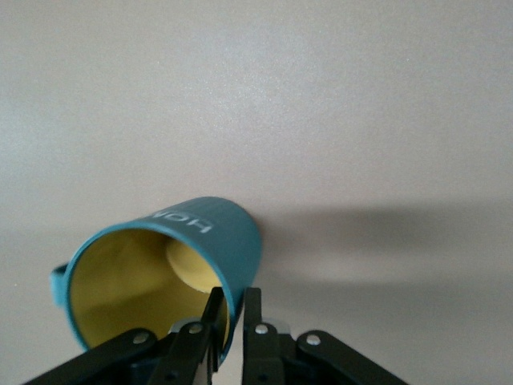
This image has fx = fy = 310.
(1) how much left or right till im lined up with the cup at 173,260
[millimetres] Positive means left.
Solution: 53
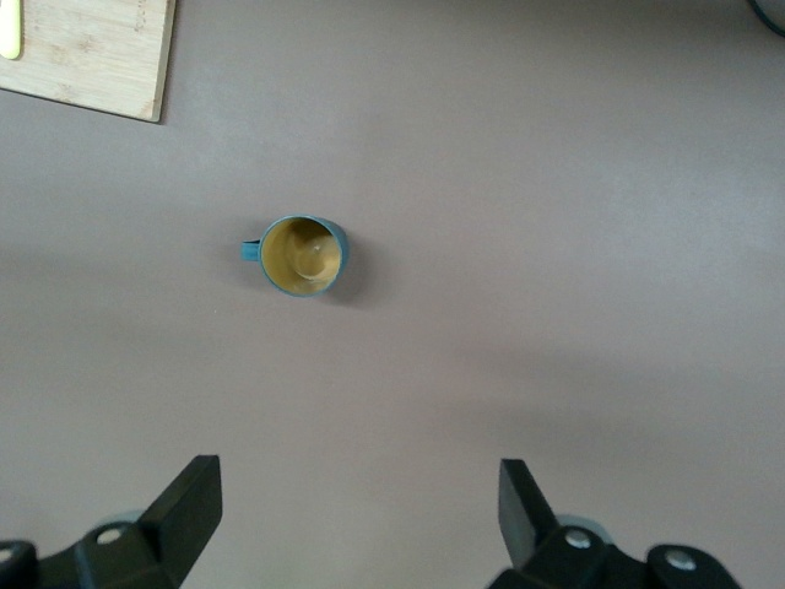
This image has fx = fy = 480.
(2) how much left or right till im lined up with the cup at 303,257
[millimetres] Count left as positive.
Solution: 93
